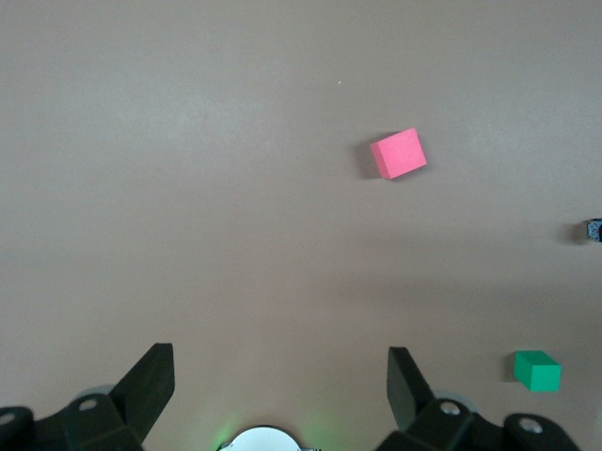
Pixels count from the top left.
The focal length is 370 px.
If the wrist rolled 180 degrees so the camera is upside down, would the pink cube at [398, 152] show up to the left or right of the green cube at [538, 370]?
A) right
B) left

A

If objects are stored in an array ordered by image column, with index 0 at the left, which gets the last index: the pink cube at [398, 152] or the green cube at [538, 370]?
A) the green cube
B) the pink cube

A

